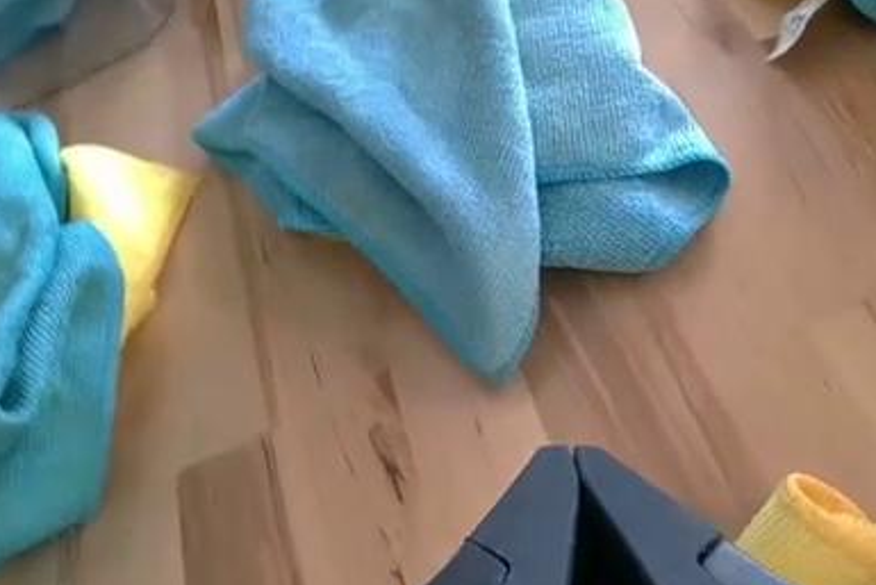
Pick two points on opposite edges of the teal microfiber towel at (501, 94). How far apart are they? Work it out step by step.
Physical size ≈ 13.7 cm
Opposite edges: (311, 231), (624, 7)
Apparent size = √((624 - 311)² + (231 - 7)²) = 385 px
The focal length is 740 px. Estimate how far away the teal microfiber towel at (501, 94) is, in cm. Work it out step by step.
Distance from the camera = focal length × physical size / apparent size = 740 × 13.7 / 385 = 26.3 cm
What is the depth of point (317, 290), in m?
0.291
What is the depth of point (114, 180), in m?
0.320
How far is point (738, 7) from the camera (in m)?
0.296
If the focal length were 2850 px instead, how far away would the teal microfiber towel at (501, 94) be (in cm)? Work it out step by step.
Distance from the camera = focal length × physical size / apparent size = 2850 × 13.7 / 385 = 101.4 cm
